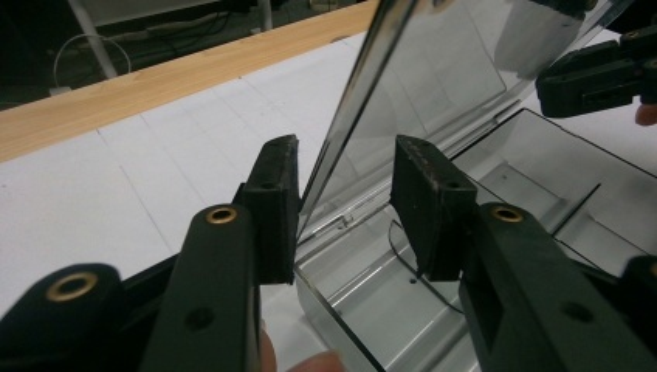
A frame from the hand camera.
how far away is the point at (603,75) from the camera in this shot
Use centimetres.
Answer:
Around 16.6 centimetres
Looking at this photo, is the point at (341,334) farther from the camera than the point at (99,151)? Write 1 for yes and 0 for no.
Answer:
0
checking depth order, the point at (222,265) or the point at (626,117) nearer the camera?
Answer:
The point at (222,265)
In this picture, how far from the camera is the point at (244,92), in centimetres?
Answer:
Around 28.5 centimetres
